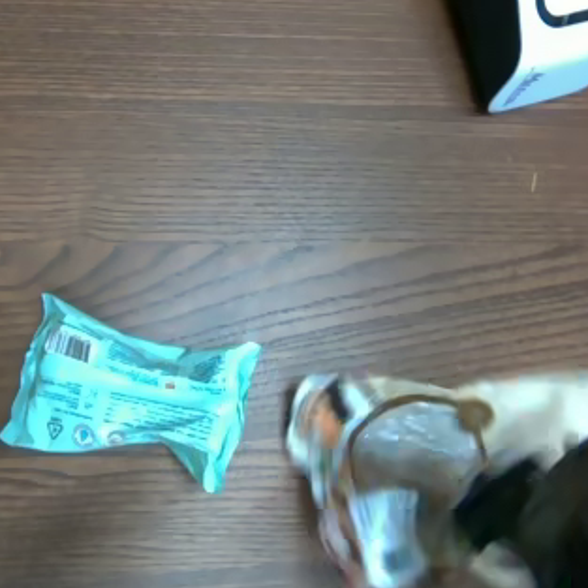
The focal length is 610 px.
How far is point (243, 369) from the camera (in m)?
0.329
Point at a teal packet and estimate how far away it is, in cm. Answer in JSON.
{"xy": [115, 391], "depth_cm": 32.1}
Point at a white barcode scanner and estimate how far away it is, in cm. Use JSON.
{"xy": [545, 44], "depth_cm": 34.7}
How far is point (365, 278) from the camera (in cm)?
38.4
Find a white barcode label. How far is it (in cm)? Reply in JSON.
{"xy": [70, 344], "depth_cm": 32.4}
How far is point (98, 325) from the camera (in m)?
0.344
